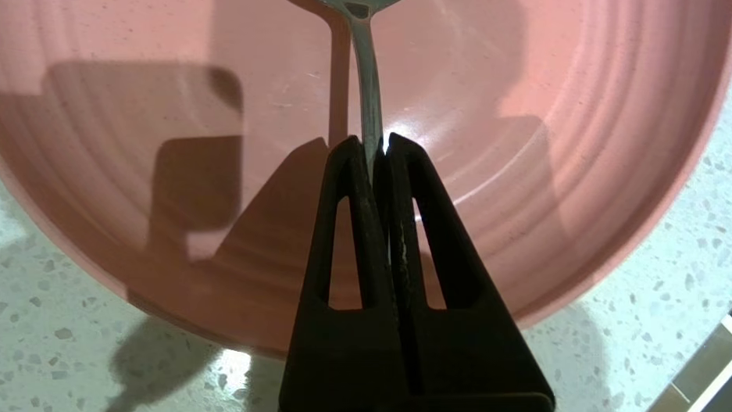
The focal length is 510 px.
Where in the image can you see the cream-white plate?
I don't see any cream-white plate in this image.
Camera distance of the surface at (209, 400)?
14.5 centimetres.
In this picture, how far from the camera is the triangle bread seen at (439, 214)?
I can't see the triangle bread here.
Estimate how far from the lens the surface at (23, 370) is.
13.5 centimetres.
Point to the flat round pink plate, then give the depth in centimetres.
(63, 51), 12.1 centimetres
